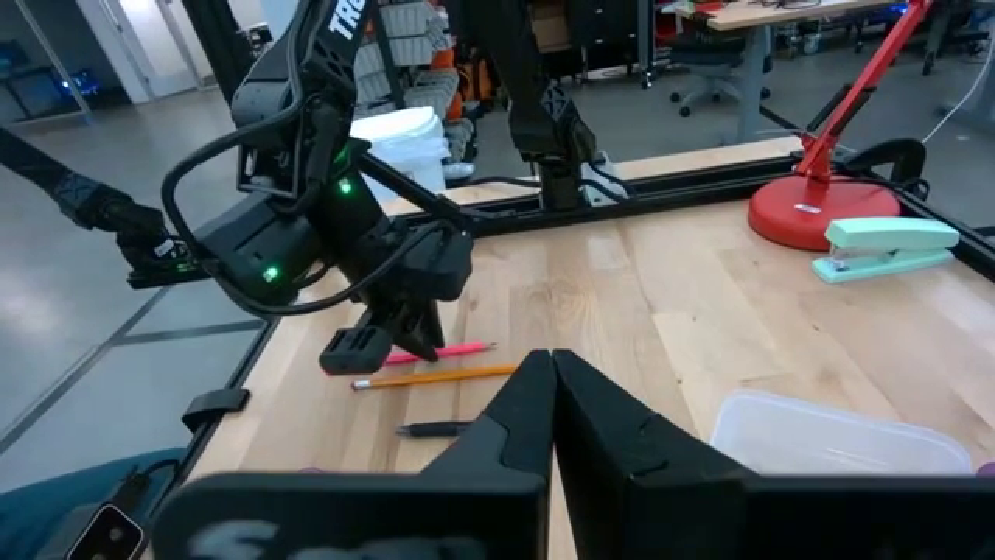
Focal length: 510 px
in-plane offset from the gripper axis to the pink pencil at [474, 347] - 3.5 cm left / 17.6 cm down
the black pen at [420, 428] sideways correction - 7.6 cm left
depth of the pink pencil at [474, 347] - 49.3 cm
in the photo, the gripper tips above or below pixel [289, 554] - above
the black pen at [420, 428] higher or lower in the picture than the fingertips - lower
